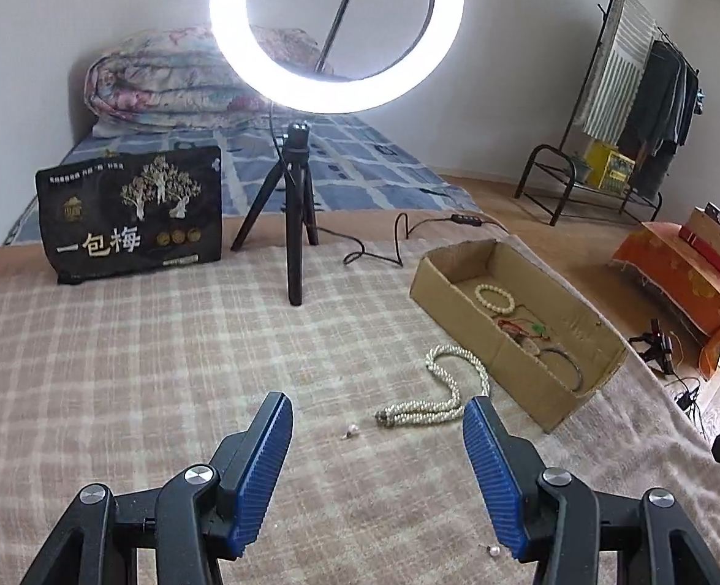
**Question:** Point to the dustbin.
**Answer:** I can't find the dustbin in this picture.

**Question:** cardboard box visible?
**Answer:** Yes

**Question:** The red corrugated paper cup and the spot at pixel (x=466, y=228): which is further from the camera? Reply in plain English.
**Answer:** There isn't a red corrugated paper cup in this view.

